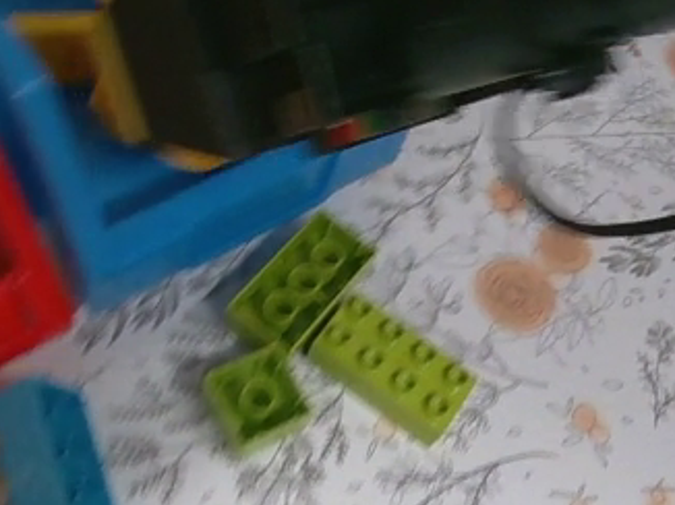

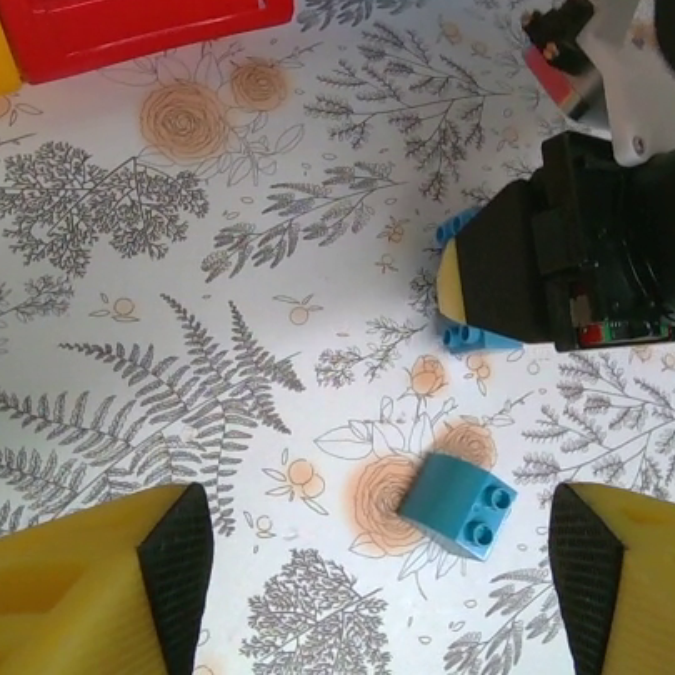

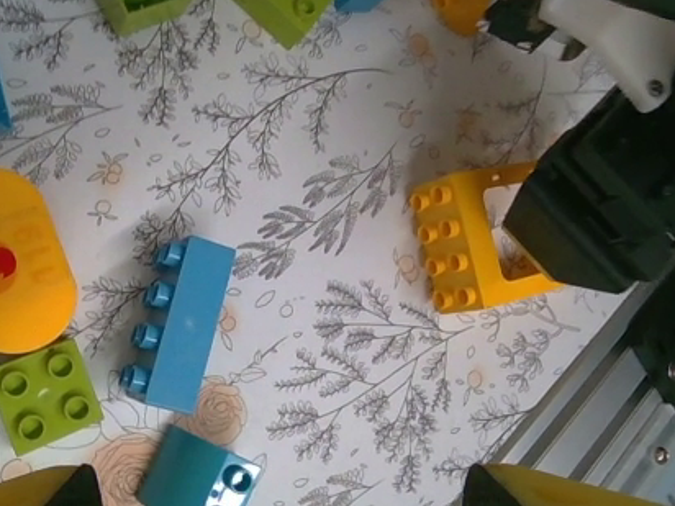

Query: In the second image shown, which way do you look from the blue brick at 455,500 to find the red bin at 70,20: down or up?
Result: Up.
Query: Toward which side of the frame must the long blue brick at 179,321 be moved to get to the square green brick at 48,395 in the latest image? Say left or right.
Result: Left.
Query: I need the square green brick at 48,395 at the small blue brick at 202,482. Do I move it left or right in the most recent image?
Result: Right.
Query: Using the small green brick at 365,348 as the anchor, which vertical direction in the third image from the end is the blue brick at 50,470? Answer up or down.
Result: Down.
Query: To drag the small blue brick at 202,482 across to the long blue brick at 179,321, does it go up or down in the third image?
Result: Up.
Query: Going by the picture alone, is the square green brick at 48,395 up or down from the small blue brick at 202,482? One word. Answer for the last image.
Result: Up.
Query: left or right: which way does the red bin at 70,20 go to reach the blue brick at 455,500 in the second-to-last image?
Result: Right.
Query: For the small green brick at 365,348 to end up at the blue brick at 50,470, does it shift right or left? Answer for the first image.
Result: Left.
